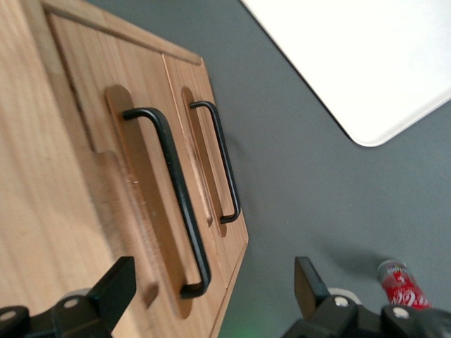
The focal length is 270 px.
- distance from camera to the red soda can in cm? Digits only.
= 42.5
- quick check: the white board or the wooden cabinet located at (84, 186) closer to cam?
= wooden cabinet
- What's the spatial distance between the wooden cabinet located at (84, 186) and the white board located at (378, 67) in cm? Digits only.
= 42.5
